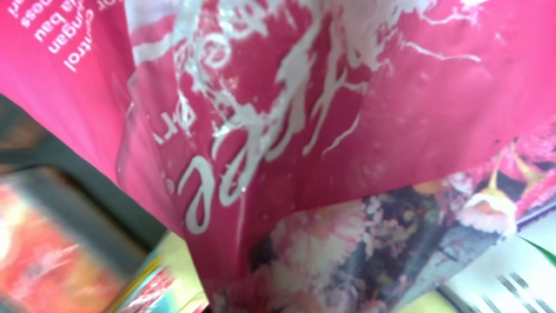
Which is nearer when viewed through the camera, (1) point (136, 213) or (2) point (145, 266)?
(2) point (145, 266)

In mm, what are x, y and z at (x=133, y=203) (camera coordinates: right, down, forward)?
(-77, 24, 149)

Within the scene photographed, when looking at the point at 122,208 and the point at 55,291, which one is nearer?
the point at 55,291

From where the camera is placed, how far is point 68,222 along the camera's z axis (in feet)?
0.409

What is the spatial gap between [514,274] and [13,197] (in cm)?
20.0

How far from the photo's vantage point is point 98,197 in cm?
14.6

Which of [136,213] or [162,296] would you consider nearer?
[162,296]

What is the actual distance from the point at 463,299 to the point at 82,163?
7.11 inches

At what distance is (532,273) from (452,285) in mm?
26

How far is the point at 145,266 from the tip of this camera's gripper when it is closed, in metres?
0.068

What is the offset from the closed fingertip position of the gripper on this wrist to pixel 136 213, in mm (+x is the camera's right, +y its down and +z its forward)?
(-74, -4, 52)

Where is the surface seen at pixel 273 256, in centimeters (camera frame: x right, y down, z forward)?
(-0.1, 2.2, 6.2)

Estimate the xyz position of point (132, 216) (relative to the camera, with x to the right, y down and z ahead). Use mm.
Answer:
(-77, 31, 147)

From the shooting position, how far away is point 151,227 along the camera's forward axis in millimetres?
147

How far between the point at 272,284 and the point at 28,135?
0.133 metres

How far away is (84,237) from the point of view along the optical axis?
0.125 m

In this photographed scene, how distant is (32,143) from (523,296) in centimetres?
20.7

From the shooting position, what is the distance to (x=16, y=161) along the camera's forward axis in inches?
5.05

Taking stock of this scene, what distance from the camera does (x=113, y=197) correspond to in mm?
148

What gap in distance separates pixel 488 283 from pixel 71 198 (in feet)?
0.586

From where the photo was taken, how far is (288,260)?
0.062 meters

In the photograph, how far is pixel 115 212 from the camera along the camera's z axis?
0.146m

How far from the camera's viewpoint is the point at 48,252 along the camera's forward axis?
12.1cm
